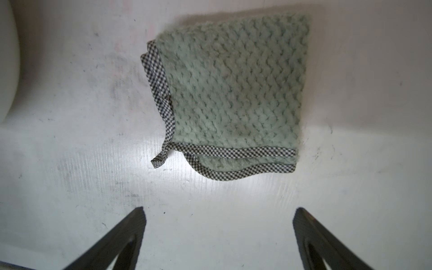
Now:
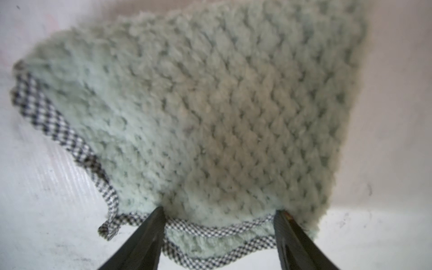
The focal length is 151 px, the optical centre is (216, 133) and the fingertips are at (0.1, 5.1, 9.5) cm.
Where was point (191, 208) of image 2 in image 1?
[218, 136]
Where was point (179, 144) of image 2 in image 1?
[218, 88]
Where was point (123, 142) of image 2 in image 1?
[184, 90]
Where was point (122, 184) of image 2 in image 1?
[180, 116]
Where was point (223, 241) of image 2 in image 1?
[238, 161]
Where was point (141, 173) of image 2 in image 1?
[193, 109]
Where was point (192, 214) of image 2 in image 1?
[218, 140]
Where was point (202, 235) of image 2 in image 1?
[224, 157]
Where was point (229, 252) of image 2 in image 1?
[241, 169]
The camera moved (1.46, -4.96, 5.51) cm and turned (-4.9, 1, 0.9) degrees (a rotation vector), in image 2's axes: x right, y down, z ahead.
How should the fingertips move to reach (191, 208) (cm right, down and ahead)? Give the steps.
Match in image 1: (218, 136)
Lens distortion: small
Without the rotation = (218, 136) rotated by (4.9, -1, -0.9) degrees = (215, 123)
Shift in y = 123 − 208 = -85 px
Pixels from centre = 123 − 133 = -10 px
Depth = (focal length × move down − pixels from centre × move ahead) / shift = (151 × (-4.96) − (-10) × 5.51) / (-85) = (-748.96 − (-55.1)) / (-85) = -693.86 / (-85) = 8.2 cm
Right of the camera ≈ -1.4 cm
Down from the camera ≈ 3.8 cm
From the fingertips = (right, down, depth) − fingertips = (-1.4, 3.8, 8.2) − (0.1, 5.1, 9.5) = (-1.5, -1.3, -1.3) cm
If I closed now, would that point be between the fingertips? maybe
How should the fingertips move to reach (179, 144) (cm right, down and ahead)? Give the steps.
Match in image 1: (218, 88)
Lens distortion: small, but non-square pixels can throw off triangulation
Depth ≈ 7.6 cm
Right of the camera = (x − centre x) × depth / focal length = (179 − 216) × 7.6 / 151 = -1.9 cm
Down from the camera = (y − centre y) × depth / focal length = (144 − 133) × 7.6 / 151 = 0.6 cm
From the fingertips = (right, down, depth) − fingertips = (-1.9, 0.6, 7.6) − (0.1, 5.1, 9.5) = (-2.0, -4.5, -1.9) cm
If I closed now, would that point be between the fingertips? no
